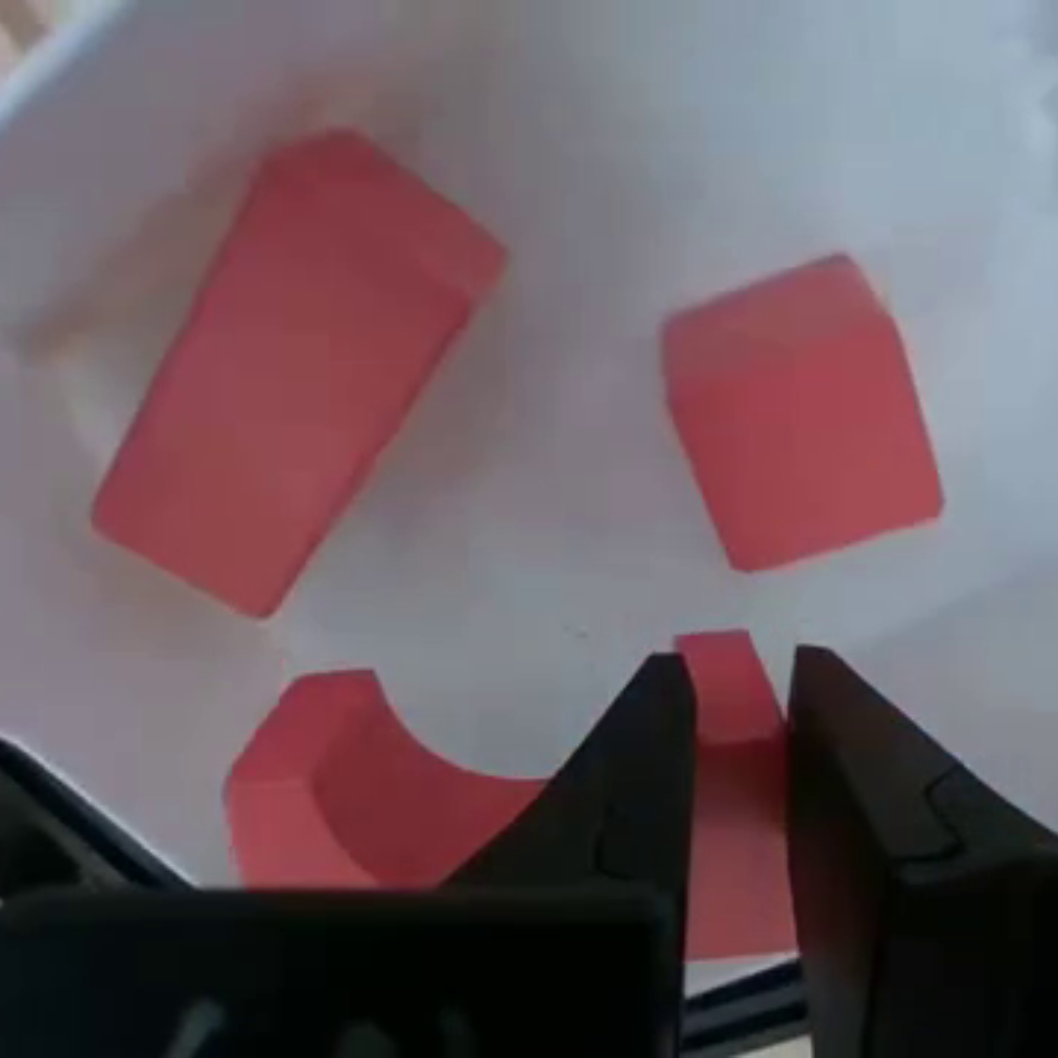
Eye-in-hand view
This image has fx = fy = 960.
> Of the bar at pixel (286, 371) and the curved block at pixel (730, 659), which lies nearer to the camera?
The curved block is closer.
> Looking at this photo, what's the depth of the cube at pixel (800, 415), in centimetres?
It's about 12.5 cm away.
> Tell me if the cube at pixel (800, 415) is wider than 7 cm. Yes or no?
no
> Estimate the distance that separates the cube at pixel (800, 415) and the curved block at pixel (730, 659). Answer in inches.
Looks like 1.5 in.
